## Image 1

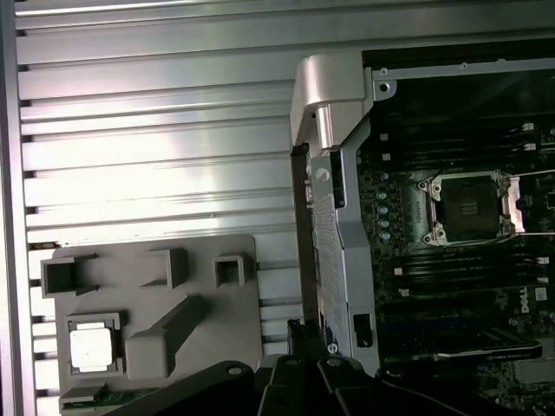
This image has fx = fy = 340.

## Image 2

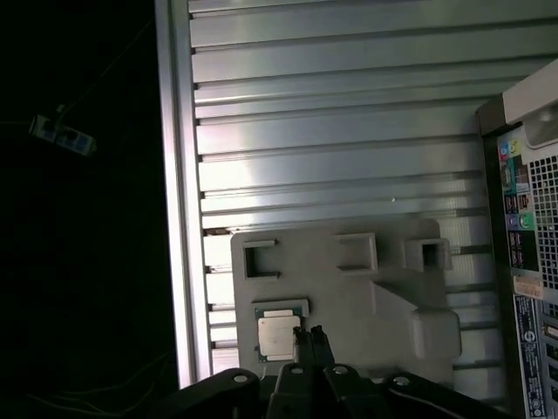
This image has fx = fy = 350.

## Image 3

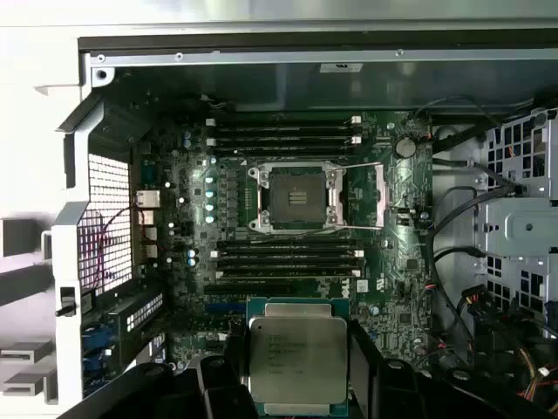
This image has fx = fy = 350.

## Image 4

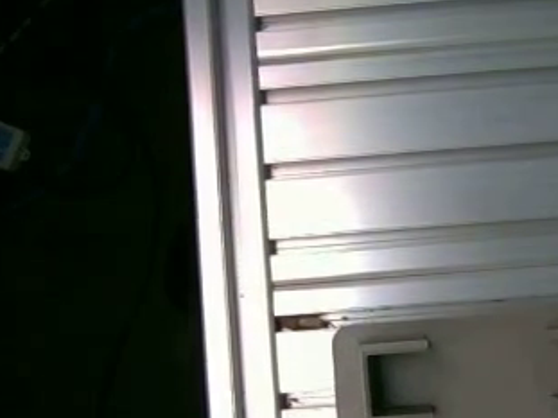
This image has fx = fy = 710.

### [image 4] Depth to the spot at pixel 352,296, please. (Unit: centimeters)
About 36.1 cm.

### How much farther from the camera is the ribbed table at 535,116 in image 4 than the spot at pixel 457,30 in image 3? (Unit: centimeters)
13.9 cm.

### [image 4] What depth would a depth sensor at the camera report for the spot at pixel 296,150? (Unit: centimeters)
About 37.8 cm.

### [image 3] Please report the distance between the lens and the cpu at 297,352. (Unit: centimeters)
About 15.1 cm.

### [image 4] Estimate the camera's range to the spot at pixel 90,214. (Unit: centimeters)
About 124.3 cm.

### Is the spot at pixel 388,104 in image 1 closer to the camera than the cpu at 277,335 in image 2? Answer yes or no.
Yes.

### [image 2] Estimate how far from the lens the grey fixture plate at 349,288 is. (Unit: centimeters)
About 35.2 cm.

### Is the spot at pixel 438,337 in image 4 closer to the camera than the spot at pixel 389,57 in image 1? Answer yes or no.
No.

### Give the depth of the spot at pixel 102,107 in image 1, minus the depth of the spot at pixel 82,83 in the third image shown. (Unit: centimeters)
15.7 cm.

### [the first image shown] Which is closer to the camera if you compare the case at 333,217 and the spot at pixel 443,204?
The case at 333,217.

